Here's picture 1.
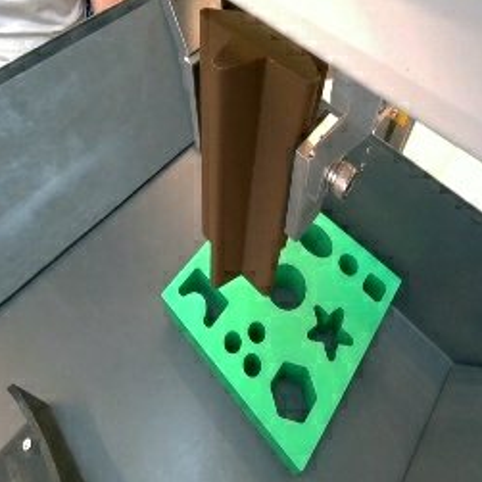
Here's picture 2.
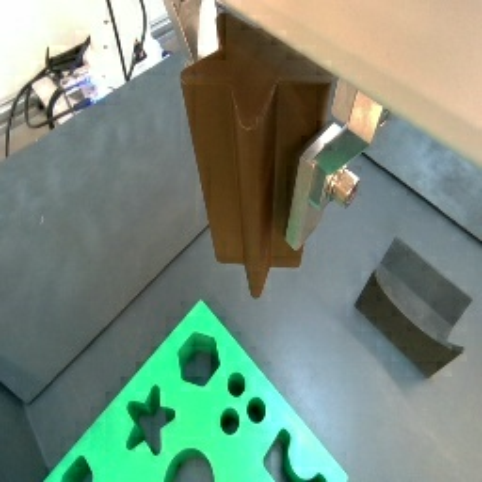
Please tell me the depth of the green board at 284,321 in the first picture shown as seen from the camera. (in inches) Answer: 15.2 inches
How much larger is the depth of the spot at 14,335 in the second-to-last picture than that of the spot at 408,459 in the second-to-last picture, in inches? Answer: 2.3 inches
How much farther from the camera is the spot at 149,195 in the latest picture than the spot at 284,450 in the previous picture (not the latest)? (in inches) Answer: 5.2 inches
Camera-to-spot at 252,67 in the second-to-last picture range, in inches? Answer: 4.2 inches
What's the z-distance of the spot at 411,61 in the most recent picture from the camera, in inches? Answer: 2.4 inches
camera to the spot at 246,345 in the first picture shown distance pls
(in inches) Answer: 14.7 inches
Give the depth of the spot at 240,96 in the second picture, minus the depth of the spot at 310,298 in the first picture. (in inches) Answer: -11.5 inches
